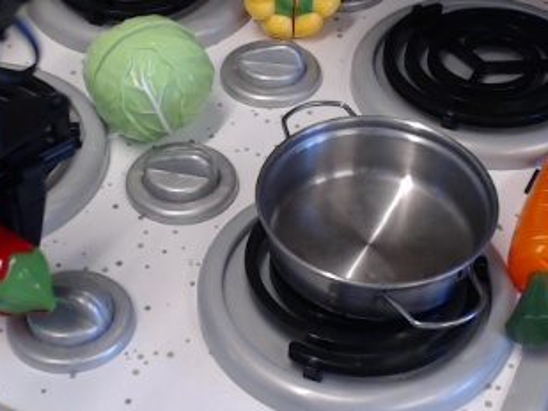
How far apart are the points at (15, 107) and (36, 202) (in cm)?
4.1
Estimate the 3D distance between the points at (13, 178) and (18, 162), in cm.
0.7
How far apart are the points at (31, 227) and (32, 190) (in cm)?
2.1
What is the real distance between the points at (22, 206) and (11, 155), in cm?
2.2
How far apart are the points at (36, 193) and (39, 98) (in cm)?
3.9
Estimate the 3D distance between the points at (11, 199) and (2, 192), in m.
0.007
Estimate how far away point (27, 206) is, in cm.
43.8
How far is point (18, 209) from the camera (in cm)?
44.3
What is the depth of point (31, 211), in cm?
44.2
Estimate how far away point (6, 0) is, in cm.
36.8
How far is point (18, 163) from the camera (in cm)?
43.0
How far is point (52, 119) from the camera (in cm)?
43.8
